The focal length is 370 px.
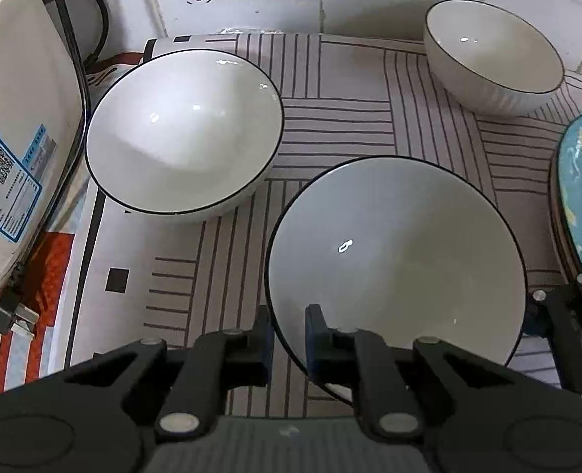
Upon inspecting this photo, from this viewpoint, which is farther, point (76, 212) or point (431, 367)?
point (76, 212)

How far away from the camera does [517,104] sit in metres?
0.21

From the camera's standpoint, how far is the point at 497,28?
0.25 m

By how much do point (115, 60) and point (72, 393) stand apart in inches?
14.27

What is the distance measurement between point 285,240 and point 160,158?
0.14 m

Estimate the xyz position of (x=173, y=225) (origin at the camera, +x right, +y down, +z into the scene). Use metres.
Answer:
(-0.077, -0.007, 0.235)

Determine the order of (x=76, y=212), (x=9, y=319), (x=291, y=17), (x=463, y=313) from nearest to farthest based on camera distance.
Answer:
(x=463, y=313) → (x=9, y=319) → (x=76, y=212) → (x=291, y=17)

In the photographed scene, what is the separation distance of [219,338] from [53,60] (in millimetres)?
245

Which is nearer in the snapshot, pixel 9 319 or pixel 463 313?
pixel 463 313

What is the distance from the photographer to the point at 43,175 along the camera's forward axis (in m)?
0.22

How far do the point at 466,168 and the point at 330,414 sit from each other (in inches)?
7.40

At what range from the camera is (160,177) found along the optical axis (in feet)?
0.81

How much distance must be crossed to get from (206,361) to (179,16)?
0.33m

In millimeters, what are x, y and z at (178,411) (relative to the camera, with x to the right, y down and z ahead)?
(-21, 33, 62)

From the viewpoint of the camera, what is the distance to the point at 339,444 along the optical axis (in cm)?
5.6

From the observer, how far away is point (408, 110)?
0.879 ft

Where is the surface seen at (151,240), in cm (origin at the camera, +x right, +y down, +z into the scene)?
(-9.1, 0.3, 23.2)

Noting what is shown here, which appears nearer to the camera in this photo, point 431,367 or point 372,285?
point 431,367

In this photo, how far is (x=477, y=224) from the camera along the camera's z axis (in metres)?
0.16

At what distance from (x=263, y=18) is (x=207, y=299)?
254mm

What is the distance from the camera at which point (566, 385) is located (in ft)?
0.39

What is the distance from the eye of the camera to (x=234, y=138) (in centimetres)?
24.6

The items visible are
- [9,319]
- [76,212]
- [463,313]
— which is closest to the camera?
[463,313]
